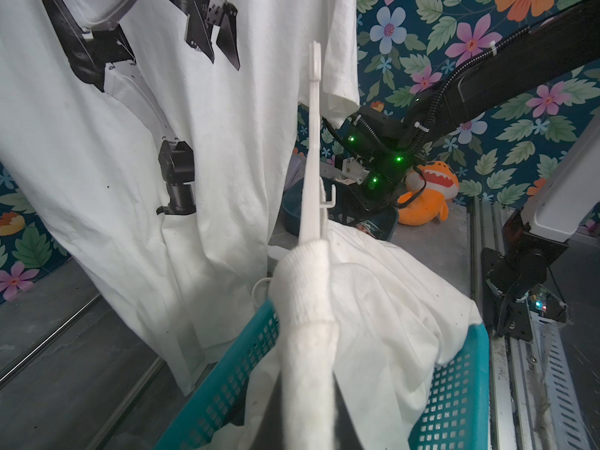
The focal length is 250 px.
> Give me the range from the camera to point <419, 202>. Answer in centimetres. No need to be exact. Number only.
60
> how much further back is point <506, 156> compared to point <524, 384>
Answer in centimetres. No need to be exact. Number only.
27
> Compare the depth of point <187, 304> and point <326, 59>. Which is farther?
point <187, 304>
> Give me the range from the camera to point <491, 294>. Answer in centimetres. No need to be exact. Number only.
47
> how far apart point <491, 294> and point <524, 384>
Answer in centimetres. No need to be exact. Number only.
15
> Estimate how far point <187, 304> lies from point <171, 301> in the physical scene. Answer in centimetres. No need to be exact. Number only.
2
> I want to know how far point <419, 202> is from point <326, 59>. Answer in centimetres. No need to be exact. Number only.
41
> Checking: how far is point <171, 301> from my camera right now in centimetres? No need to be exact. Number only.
35
